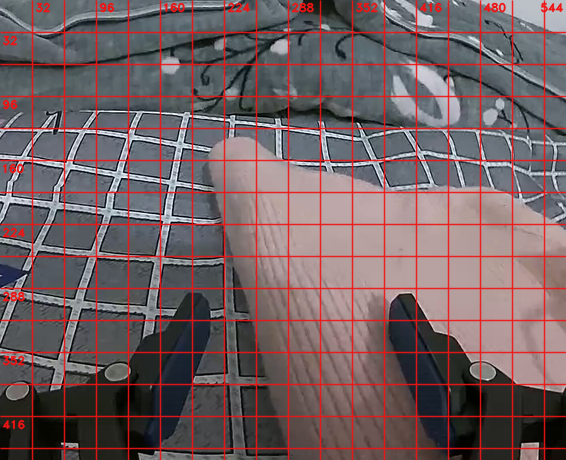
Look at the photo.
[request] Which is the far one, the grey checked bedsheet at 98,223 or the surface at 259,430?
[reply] the grey checked bedsheet at 98,223
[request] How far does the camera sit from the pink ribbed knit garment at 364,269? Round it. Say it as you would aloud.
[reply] six inches
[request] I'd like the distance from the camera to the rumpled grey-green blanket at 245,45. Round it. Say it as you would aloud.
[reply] thirteen inches
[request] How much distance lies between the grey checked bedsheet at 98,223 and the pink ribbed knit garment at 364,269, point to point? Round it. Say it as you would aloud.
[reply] seven inches
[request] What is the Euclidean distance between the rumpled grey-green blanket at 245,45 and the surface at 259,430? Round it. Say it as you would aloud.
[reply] thirteen inches
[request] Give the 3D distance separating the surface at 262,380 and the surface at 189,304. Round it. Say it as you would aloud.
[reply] three inches
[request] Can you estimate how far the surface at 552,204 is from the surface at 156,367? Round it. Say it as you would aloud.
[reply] sixteen inches
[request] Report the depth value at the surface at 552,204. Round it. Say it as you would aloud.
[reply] twelve inches
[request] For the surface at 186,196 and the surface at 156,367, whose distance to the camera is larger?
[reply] the surface at 186,196
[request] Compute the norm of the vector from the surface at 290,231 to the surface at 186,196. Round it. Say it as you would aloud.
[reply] five inches
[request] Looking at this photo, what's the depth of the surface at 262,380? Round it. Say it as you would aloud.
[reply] six inches
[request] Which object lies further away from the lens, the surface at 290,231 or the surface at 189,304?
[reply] the surface at 290,231
